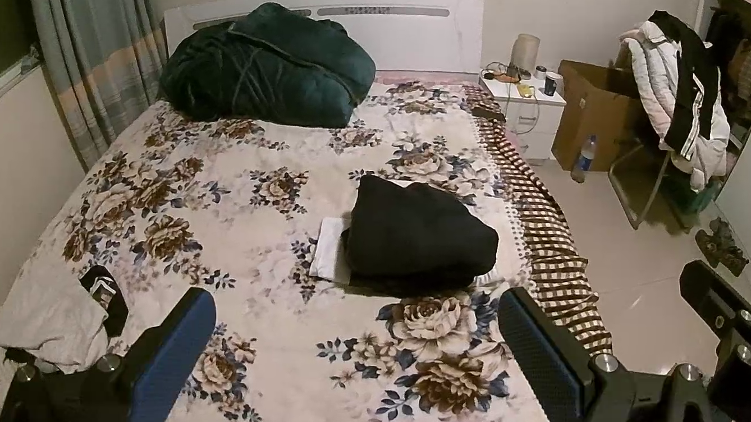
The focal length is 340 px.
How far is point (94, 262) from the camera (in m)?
0.797
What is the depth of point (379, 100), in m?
1.494
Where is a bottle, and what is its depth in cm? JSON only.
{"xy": [584, 159], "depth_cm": 168.2}
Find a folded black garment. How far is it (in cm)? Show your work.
Position in the image: (417, 237)
Opposite edges: (346, 229), (496, 254)
Size in the image = sqrt((496 - 346)**2 + (254 - 229)**2) = 152 px
True size ~ 33.6 cm
Distance from the camera = focal length * true size / size in the image = 340 * 33.6 / 152 = 75.2 cm
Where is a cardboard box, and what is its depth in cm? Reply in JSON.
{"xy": [594, 111], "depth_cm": 154.3}
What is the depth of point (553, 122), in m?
1.659
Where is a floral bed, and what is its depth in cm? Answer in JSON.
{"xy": [218, 212], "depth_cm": 95.4}
